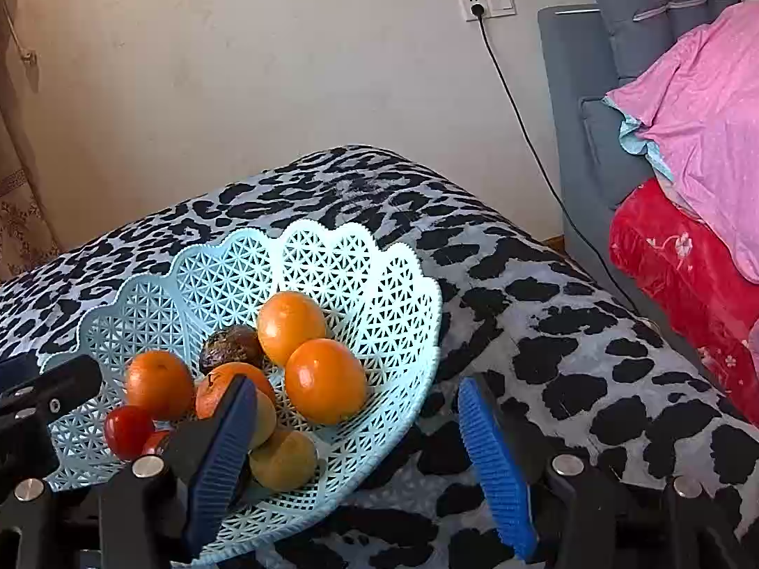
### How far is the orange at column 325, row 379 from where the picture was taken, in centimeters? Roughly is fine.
Depth: 18 centimeters.

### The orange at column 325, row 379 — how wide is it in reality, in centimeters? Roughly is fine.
Around 4 centimeters, I'd say.

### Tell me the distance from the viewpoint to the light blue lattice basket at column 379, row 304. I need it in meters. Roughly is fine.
About 0.22 meters from the camera.

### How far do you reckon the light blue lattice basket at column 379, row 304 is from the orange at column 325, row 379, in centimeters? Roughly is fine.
Roughly 6 centimeters.

